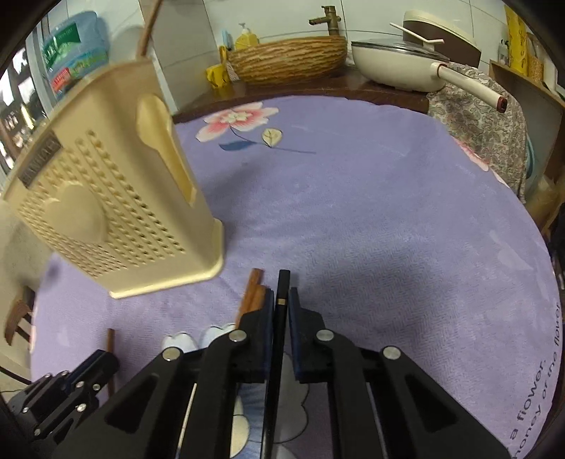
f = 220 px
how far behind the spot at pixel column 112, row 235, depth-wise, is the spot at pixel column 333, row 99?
Around 229 millimetres, I think.

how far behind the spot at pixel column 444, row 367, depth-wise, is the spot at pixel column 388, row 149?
Around 128 millimetres, I think.

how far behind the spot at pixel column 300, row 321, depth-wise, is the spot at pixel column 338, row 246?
Around 66 millimetres, I think.

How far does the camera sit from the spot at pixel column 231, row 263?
It's about 162 millimetres away.

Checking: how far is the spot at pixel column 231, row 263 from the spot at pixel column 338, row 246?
81 millimetres or so.

